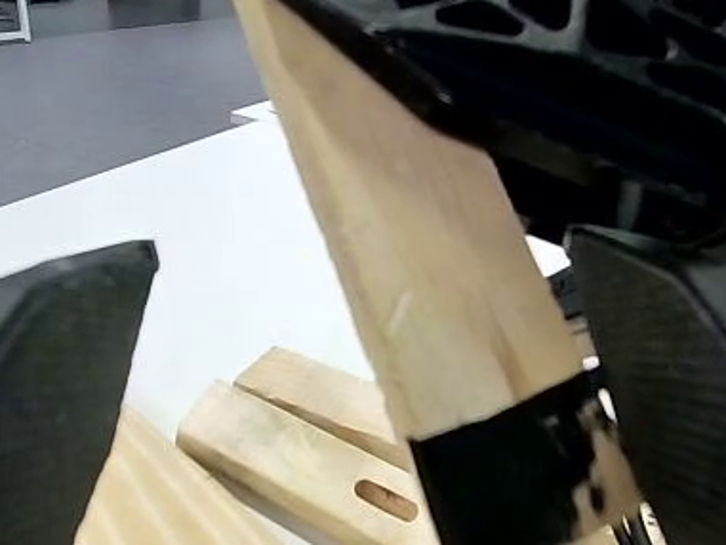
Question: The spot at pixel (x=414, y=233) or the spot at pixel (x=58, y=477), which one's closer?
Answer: The spot at pixel (x=58, y=477).

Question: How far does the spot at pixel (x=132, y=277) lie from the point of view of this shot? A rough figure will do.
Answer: Approx. 9 cm.

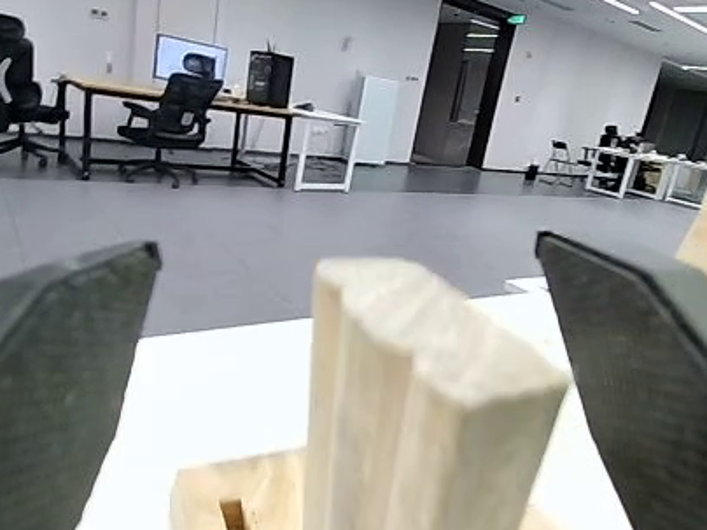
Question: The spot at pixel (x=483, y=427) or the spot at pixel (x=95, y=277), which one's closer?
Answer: The spot at pixel (x=95, y=277).

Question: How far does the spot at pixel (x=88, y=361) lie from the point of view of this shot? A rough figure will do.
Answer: Approx. 7 cm.

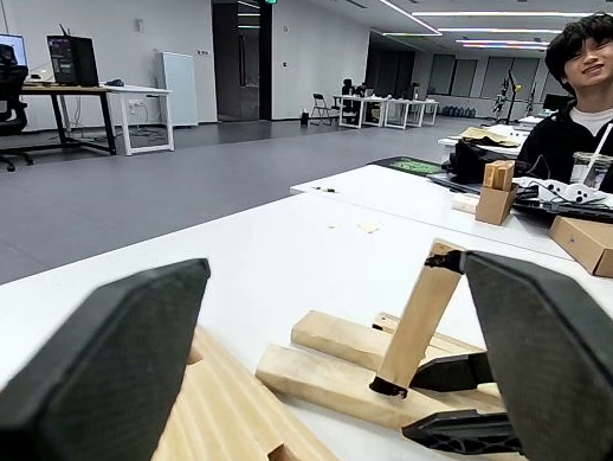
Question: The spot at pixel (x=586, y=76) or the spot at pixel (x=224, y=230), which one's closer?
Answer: The spot at pixel (x=224, y=230).

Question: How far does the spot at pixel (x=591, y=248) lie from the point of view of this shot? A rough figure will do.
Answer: Approx. 55 cm.

